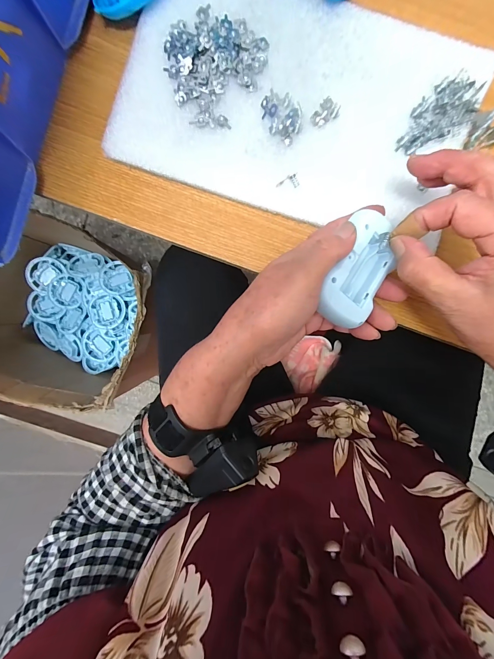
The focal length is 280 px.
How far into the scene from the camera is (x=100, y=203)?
25.8 centimetres

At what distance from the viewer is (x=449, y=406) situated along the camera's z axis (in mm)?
496

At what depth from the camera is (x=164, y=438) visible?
0.22 metres

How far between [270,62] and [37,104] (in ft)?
0.67

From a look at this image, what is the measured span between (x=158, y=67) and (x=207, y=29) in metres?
0.05

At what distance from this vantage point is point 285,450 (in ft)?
0.87

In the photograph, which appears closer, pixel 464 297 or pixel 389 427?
pixel 464 297

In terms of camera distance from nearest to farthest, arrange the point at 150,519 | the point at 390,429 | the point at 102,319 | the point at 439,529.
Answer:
1. the point at 439,529
2. the point at 150,519
3. the point at 390,429
4. the point at 102,319

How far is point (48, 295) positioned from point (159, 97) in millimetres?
891

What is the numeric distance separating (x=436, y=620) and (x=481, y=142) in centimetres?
35.2

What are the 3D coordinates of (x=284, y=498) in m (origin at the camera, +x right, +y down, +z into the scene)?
(0.030, 0.134, 0.218)

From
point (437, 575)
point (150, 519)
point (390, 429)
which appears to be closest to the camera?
point (437, 575)

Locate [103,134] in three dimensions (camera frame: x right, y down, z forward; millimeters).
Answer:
(-130, -176, 250)

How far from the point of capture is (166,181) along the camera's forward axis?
0.25 metres

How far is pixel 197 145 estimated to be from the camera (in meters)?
0.24

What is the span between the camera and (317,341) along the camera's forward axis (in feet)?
1.65

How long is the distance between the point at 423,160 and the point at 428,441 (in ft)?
1.68

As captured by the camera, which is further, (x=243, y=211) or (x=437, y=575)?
(x=243, y=211)

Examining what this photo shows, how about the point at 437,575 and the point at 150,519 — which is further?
the point at 150,519

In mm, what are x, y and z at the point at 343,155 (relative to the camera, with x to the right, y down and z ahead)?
(87, -156, 248)

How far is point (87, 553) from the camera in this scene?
8.39 inches

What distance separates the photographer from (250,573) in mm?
163

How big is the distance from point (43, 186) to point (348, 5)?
0.32 meters
